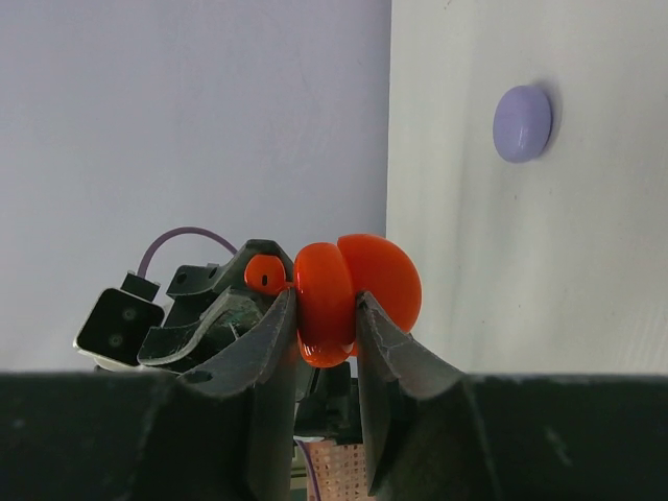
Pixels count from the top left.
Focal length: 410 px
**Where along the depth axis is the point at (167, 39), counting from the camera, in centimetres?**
Maybe 66.1cm.

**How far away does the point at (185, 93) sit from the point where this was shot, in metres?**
It's about 0.693m away.

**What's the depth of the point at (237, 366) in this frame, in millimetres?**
The depth is 80mm.

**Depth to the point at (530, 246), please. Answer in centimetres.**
Around 28.1cm.

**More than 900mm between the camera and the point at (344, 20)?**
nope

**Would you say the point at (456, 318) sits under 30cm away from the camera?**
nope

